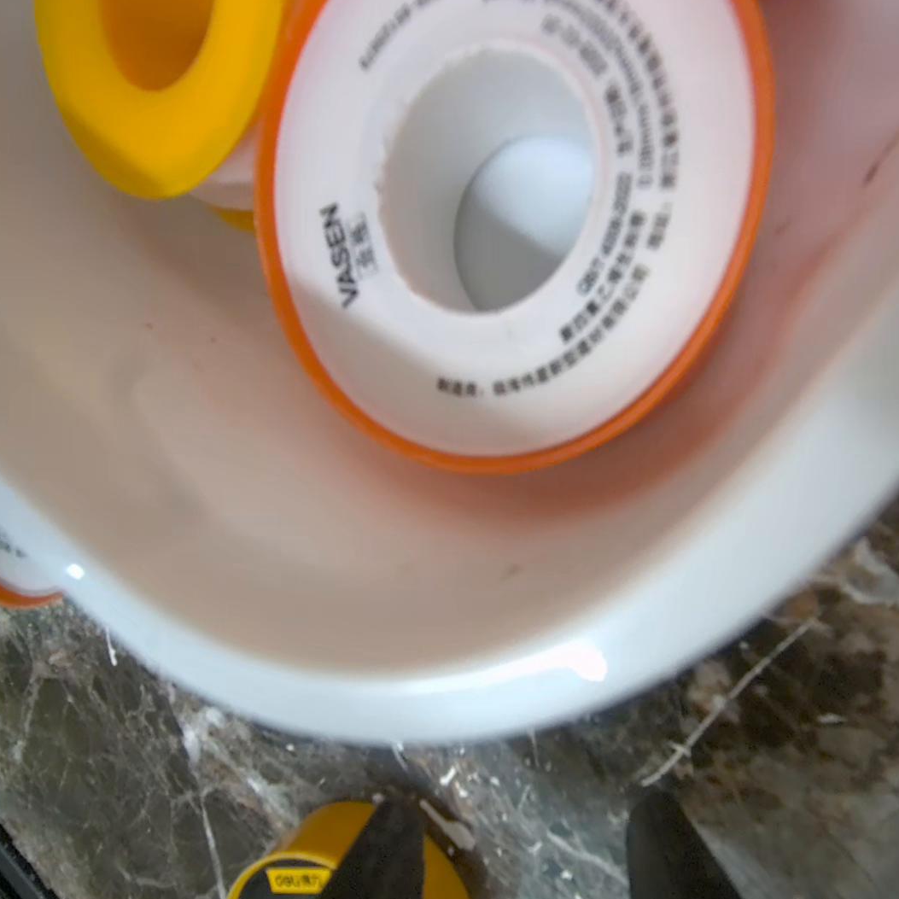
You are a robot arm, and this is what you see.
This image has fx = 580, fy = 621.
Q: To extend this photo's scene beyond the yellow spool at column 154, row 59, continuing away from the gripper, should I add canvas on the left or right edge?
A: Left
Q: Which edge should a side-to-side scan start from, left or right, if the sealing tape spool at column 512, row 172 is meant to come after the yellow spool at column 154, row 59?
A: Left
